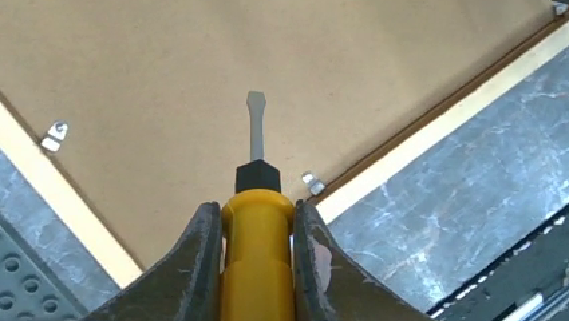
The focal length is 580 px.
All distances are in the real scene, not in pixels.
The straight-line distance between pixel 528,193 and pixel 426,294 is 10 centimeters.
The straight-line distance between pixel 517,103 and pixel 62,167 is 29 centimeters.
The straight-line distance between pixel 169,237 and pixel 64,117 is 9 centimeters.
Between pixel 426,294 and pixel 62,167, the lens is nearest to pixel 62,167.
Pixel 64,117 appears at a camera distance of 29 centimeters.
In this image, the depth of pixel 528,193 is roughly 42 centimeters.
